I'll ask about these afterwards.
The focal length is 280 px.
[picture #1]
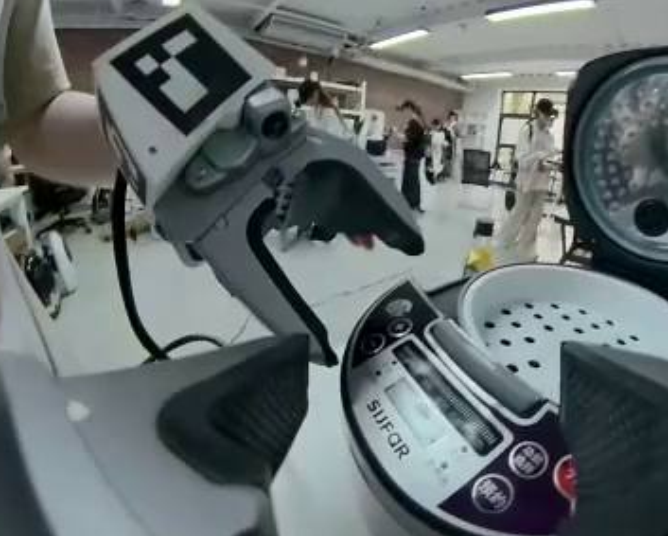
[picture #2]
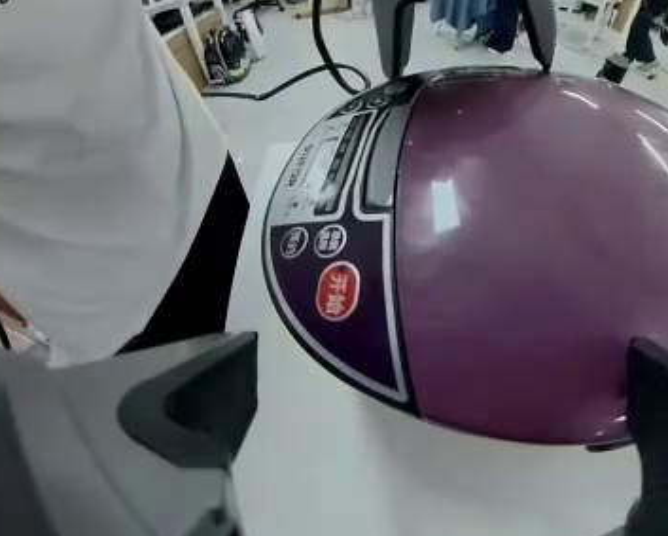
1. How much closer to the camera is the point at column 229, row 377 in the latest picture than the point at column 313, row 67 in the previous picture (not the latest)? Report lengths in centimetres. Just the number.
400
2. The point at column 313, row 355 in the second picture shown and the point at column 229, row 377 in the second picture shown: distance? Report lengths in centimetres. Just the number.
3
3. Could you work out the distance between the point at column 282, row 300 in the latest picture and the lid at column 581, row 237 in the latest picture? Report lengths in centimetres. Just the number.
13
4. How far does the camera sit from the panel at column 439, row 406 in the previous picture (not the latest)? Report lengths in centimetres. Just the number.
13
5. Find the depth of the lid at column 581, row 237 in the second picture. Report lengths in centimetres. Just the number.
9
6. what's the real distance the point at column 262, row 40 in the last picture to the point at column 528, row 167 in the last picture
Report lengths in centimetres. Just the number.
274
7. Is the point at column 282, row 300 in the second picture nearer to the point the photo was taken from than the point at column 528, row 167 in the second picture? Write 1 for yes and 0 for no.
0
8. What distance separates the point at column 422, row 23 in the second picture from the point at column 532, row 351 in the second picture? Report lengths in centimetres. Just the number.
335
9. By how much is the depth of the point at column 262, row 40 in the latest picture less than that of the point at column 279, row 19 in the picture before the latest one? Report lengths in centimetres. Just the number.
120
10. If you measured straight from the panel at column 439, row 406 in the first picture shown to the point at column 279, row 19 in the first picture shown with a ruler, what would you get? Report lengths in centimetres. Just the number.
471
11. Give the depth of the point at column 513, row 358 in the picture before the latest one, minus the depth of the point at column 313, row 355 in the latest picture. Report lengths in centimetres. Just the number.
10
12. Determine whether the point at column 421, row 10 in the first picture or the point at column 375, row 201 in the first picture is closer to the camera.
point at column 375, row 201 in the first picture
